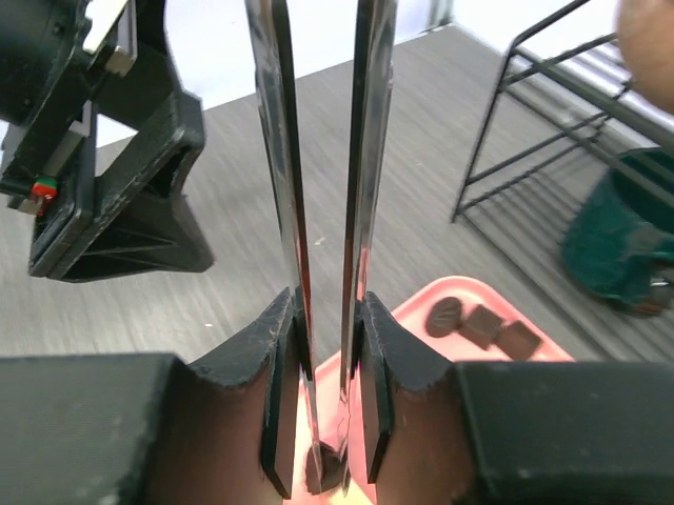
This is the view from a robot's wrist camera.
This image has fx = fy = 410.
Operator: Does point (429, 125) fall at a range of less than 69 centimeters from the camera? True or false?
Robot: True.
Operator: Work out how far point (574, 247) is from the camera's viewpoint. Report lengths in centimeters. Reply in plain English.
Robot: The distance from the camera to point (574, 247) is 31.7 centimeters.
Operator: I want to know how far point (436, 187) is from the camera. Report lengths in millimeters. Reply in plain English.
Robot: From where the picture was taken, point (436, 187) is about 409 millimeters away.
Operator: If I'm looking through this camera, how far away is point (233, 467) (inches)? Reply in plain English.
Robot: Measured from the camera, point (233, 467) is 2.4 inches away.
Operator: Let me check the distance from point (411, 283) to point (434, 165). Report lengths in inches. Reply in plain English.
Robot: distance from point (411, 283) to point (434, 165) is roughly 5.8 inches
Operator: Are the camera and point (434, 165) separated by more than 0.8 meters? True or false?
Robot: False.
